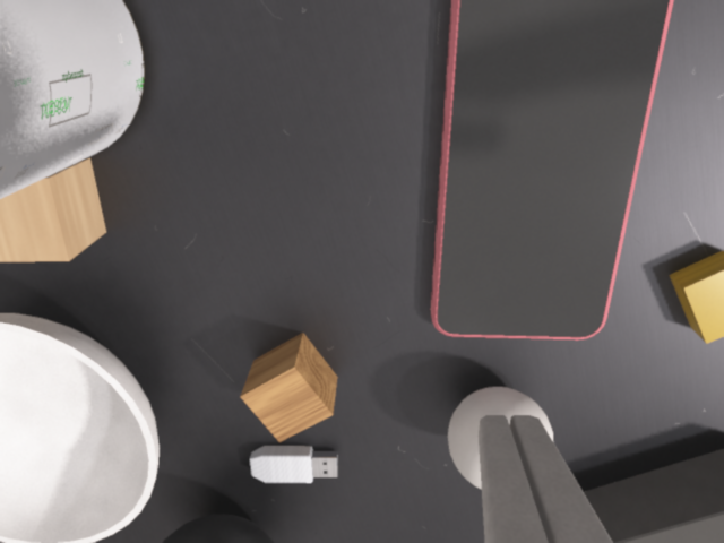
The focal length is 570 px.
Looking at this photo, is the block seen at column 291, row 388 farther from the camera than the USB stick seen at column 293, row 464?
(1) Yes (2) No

2

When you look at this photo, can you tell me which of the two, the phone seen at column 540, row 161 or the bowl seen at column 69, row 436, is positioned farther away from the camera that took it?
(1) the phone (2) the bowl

2

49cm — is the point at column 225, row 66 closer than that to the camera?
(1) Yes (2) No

1

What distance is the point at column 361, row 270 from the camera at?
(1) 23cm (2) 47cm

1

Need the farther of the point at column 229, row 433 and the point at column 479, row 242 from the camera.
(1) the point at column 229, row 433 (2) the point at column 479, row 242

1

